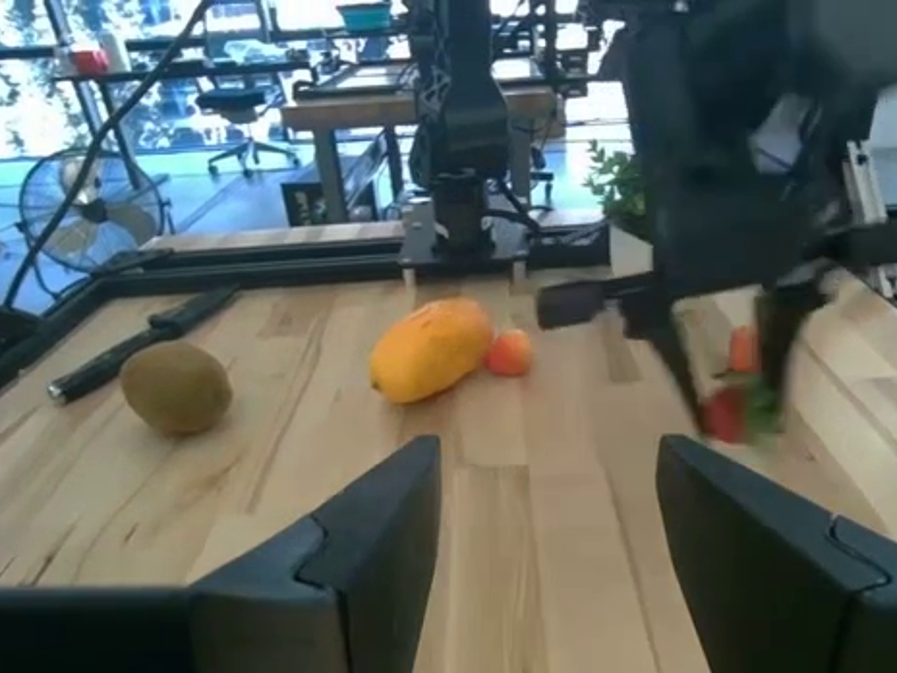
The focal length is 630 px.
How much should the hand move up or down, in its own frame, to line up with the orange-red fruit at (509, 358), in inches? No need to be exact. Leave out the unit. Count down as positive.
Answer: 4
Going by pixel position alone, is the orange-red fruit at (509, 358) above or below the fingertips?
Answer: above
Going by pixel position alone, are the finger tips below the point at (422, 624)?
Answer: no
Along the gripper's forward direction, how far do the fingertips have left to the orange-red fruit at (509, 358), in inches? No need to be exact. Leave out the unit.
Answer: 13
